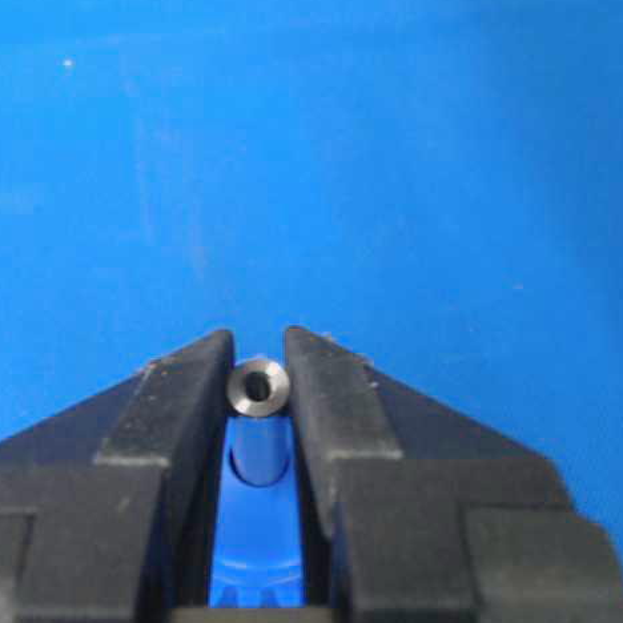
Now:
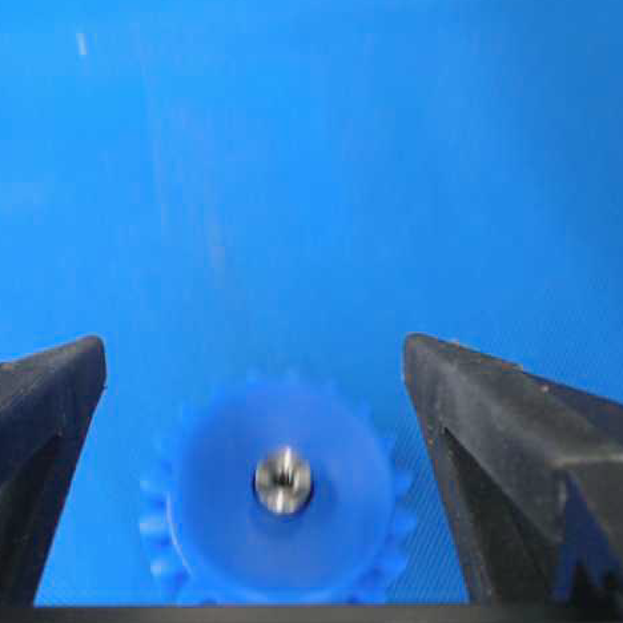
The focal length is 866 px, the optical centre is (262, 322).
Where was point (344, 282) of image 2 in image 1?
[321, 289]
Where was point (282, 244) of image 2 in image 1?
[261, 252]
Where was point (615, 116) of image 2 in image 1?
[584, 126]
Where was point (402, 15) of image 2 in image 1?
[377, 30]
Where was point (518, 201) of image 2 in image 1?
[490, 209]
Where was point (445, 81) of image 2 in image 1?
[419, 94]
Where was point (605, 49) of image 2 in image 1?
[574, 62]
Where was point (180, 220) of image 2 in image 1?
[161, 230]
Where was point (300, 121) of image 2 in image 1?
[278, 134]
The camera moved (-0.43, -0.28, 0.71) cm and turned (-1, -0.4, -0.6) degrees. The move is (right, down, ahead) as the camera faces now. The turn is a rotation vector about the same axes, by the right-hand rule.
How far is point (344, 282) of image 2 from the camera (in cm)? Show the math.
In image 1: (321, 289)
Lens distortion: small
With the camera's turn undone = (321, 289) rotated by (1, 0.4, 0.6) degrees = (328, 274)
Parallax in x = 328 − 344 = -16 px
Pixels from centre = 328 − 262 = 66 px
Depth = (focal length × move right − pixels from centre × move ahead) ÷ parallax = (866 × (-0.43) − 66 × 0.71) ÷ (-16) = (-372.38 − 46.86) ÷ (-16) = -419.24 ÷ (-16) = 26.2 cm
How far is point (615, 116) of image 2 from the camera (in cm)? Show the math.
In image 1: (584, 126)
Lens distortion: small
With the camera's turn undone = (584, 126) rotated by (1, 0.4, 0.6) degrees = (594, 113)
Parallax in x = 594 − 615 = -21 px
Pixels from centre = 594 − 262 = 332 px
Depth = (focal length × move right − pixels from centre × move ahead) ÷ parallax = (866 × (-0.43) − 332 × 0.71) ÷ (-21) = (-372.38 − 235.72) ÷ (-21) = -608.1 ÷ (-21) = 29.0 cm
